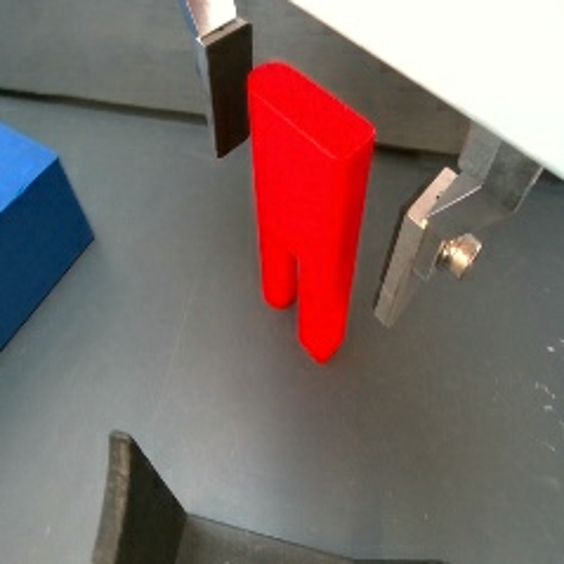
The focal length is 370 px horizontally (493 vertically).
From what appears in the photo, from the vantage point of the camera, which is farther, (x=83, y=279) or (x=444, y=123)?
(x=444, y=123)

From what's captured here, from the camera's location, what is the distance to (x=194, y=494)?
0.167 meters

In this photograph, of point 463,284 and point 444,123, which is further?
point 444,123

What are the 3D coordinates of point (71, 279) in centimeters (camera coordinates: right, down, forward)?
(-13.0, -0.1, 22.6)

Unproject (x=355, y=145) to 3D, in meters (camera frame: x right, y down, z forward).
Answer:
(0.024, -0.034, 0.121)

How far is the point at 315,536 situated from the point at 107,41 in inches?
12.08

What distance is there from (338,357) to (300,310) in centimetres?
3.1

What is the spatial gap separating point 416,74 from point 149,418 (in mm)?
165

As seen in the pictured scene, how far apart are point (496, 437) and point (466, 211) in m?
0.117

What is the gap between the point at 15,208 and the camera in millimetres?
188

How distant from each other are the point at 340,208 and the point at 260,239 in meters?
0.065

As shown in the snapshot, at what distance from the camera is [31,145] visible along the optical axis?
8.12 inches

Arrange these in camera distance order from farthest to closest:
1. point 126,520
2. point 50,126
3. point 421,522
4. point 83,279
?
point 50,126 > point 83,279 > point 421,522 > point 126,520

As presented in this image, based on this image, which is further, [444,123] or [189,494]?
[444,123]

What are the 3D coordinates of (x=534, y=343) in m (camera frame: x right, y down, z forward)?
(0.137, 0.025, 0.200)

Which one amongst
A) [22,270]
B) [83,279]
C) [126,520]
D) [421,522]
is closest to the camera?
[126,520]

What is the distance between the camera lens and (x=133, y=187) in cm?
26.3

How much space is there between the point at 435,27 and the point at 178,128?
257 millimetres

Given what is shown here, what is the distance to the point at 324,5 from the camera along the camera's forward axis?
85 mm

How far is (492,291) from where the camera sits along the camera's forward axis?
21.6 centimetres

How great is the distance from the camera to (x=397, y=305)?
0.132 meters

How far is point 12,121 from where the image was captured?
0.997ft

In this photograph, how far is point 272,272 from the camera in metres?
0.195
